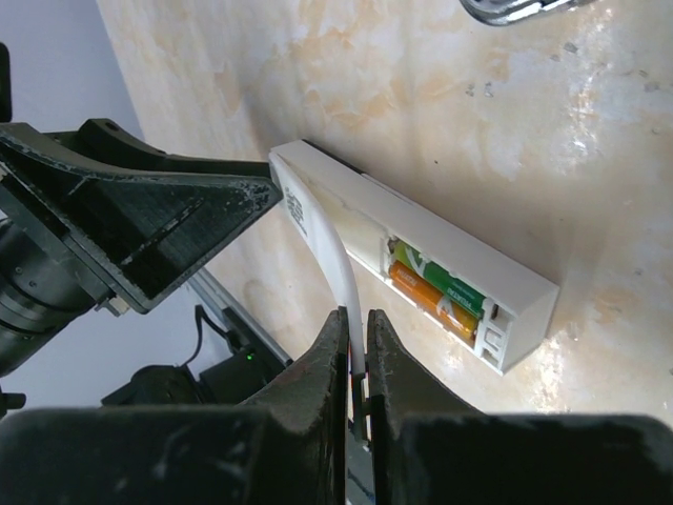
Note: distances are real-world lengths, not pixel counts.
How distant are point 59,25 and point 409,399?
0.641m

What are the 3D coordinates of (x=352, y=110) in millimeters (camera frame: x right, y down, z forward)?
(7, -61, 197)

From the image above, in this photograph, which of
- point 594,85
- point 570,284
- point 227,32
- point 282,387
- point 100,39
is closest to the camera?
point 282,387

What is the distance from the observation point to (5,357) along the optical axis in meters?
0.263

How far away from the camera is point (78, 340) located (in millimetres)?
693

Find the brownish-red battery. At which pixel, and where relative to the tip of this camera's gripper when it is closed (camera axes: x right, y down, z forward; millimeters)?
[427,299], offset (25, -4, 15)

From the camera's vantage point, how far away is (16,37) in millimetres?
530

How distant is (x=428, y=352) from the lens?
0.221m

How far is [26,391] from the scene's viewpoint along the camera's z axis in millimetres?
677

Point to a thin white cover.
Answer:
[333,253]

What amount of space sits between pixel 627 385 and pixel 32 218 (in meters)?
0.241

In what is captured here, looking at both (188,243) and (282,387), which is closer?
(282,387)

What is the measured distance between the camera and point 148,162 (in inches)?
10.24

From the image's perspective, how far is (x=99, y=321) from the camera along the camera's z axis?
27.57 inches

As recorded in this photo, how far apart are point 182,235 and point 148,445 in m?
0.198

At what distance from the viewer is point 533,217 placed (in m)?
0.138

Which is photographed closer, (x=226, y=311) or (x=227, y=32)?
(x=227, y=32)

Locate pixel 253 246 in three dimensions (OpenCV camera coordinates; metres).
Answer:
(-0.068, -0.005, 0.388)

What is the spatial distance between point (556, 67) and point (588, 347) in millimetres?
86
